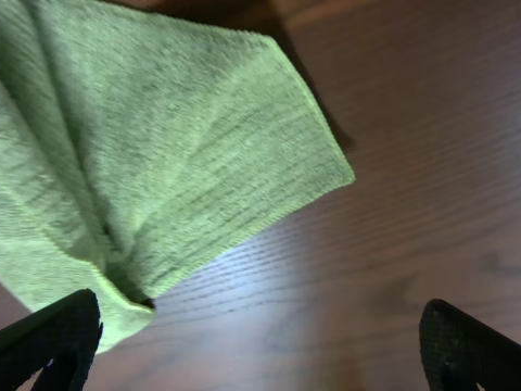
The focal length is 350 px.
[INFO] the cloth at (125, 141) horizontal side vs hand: Left.
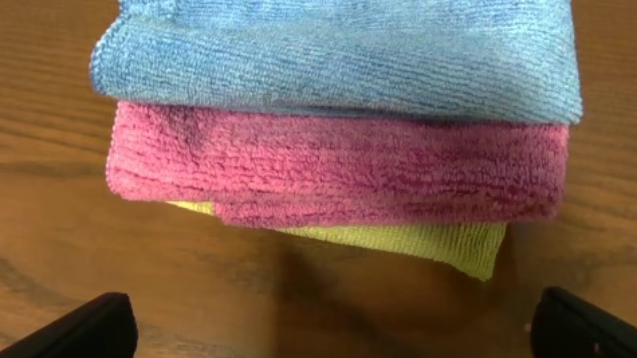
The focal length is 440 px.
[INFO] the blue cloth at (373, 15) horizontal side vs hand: Right.
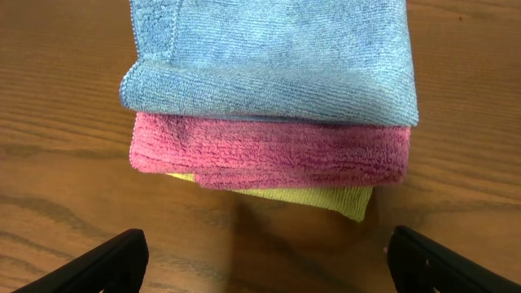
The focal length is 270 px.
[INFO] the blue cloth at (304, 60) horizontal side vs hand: Right.
